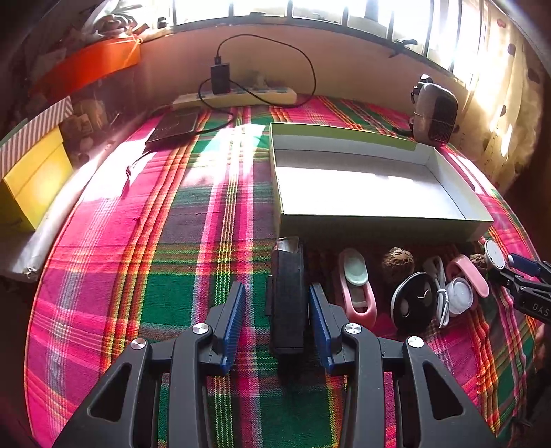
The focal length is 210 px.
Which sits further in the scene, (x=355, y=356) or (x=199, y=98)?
(x=199, y=98)

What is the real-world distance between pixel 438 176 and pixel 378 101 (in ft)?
1.31

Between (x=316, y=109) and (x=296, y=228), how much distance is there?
0.36 meters

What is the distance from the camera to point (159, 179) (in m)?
0.20

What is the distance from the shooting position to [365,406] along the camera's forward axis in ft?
0.13

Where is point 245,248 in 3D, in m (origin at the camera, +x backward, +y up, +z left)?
(-0.149, -0.010, 0.021)

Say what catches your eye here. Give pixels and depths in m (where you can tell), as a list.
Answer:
- black charger [220,79]: 0.335 m
- black disc [413,303]: 0.106 m
- black rectangular block [287,299]: 0.106 m
- pink oval case [356,293]: 0.111 m
- brown nut [397,263]: 0.113 m
- clear round pot [460,296]

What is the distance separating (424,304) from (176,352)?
0.430ft

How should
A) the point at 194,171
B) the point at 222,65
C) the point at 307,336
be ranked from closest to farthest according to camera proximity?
the point at 307,336, the point at 194,171, the point at 222,65

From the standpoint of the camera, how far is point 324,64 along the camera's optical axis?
1.315 feet

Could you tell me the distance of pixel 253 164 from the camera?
8.57 inches

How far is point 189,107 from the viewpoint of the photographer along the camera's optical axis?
13.55 inches

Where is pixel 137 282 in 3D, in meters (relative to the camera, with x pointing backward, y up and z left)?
(-0.126, -0.034, 0.098)

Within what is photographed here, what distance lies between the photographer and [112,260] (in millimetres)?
134

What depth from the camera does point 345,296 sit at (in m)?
0.11

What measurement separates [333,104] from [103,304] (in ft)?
1.76

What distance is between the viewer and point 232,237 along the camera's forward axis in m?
0.15

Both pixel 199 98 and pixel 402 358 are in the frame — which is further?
pixel 199 98
